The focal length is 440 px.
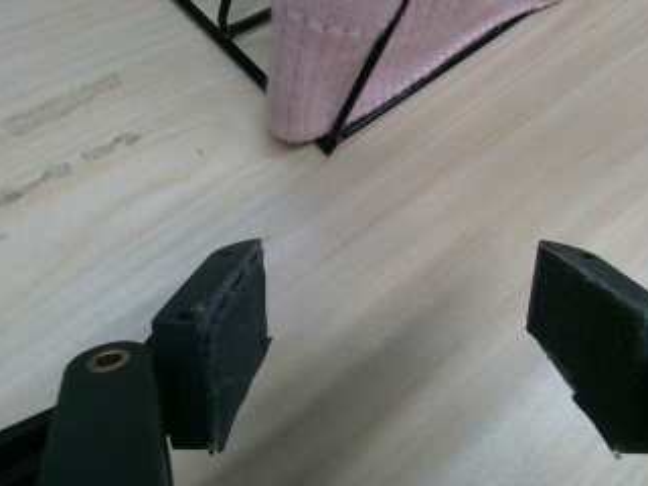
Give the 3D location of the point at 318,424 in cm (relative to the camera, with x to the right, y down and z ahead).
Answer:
(-0.1, 5.1, 12.3)

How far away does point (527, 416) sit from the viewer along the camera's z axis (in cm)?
12.6

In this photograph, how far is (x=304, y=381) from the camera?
0.127m

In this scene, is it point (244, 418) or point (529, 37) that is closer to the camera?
point (244, 418)

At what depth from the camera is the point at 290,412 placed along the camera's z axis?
124mm

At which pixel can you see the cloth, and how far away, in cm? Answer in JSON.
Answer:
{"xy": [355, 61], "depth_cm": 12.5}

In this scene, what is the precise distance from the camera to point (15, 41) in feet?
0.553

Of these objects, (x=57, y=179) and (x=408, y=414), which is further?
(x=57, y=179)

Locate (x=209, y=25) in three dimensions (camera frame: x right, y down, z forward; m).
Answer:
(-0.044, -0.084, 0.173)

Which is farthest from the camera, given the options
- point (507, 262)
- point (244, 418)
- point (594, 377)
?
point (507, 262)

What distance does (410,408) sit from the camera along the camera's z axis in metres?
0.125

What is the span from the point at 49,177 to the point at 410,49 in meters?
0.127

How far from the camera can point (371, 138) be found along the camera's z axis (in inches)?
6.34

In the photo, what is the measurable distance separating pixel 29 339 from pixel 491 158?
0.522 feet

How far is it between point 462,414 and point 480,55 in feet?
0.473

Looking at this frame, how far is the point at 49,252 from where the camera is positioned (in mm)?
138

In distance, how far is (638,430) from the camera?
66 mm

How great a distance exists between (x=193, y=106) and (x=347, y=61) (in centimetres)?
6.5
